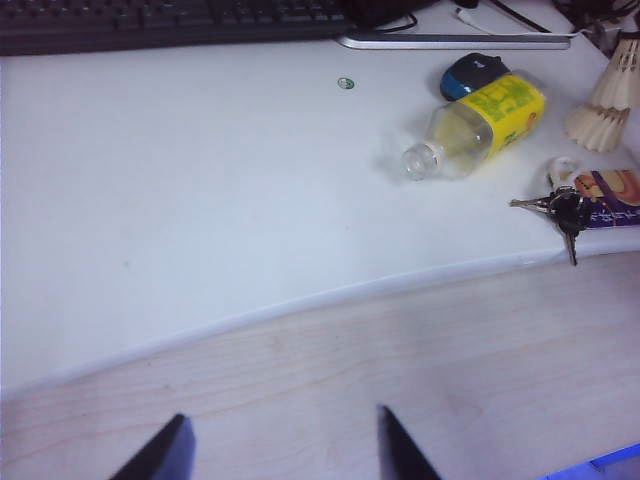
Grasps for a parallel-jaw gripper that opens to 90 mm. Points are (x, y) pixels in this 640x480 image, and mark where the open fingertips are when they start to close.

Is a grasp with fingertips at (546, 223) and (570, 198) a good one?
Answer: Yes

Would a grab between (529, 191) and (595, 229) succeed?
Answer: Yes

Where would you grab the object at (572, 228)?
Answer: [[537, 227], [587, 198]]

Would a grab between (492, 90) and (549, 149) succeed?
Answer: No

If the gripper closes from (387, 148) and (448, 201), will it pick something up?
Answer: No

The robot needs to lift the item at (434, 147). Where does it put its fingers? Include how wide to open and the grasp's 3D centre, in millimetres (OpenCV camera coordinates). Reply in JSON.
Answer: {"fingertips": [[428, 111], [498, 167]], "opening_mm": 85, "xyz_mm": [122, -94, 416]}

